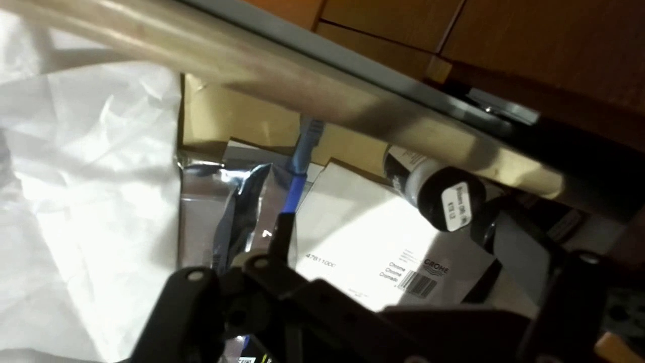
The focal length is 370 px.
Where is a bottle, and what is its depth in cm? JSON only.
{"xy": [442, 189], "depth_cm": 16.8}
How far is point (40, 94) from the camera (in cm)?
12.1
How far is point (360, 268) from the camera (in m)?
0.232
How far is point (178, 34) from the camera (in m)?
0.088
